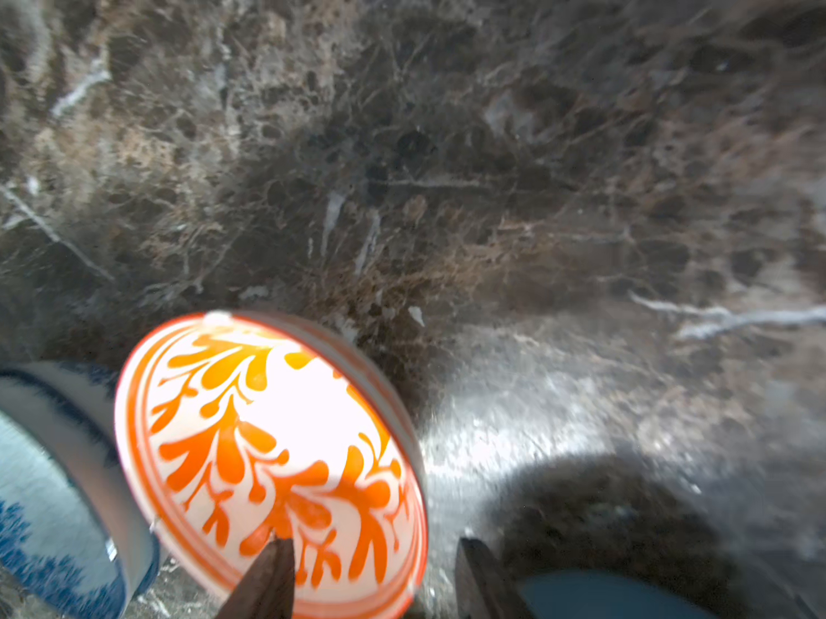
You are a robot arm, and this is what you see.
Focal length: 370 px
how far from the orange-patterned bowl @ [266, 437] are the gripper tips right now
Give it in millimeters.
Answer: 88mm.
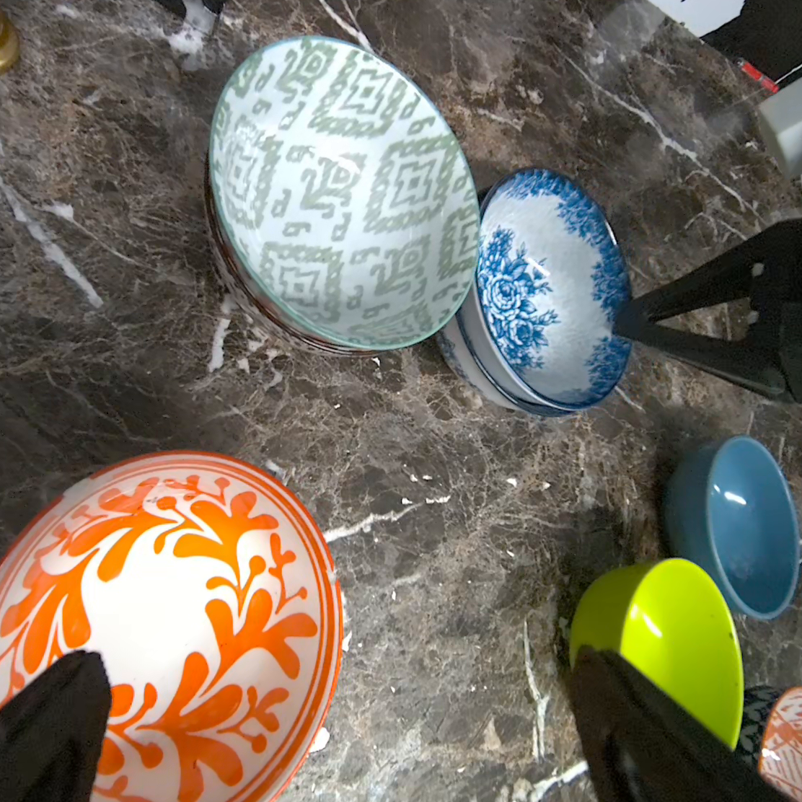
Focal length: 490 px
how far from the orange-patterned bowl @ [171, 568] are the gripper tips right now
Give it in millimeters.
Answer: 120mm.
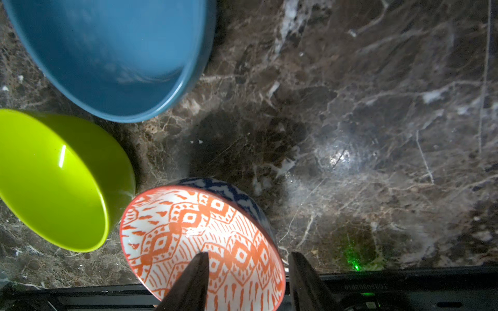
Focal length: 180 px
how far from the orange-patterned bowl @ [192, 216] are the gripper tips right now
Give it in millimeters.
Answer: 83mm.
